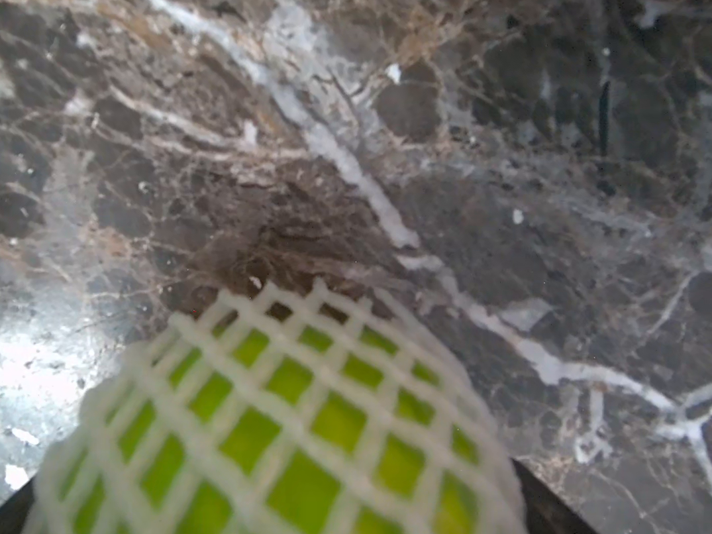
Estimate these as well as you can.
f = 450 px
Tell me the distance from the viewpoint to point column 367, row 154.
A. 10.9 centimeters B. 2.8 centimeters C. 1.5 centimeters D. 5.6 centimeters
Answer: A. 10.9 centimeters
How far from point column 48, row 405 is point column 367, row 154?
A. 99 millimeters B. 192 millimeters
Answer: A. 99 millimeters
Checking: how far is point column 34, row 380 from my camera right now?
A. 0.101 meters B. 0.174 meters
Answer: A. 0.101 meters
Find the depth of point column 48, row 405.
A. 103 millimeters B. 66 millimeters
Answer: A. 103 millimeters
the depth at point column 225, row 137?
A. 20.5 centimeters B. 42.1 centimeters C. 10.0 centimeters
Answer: C. 10.0 centimeters
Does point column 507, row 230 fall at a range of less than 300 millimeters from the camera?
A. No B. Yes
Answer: B. Yes
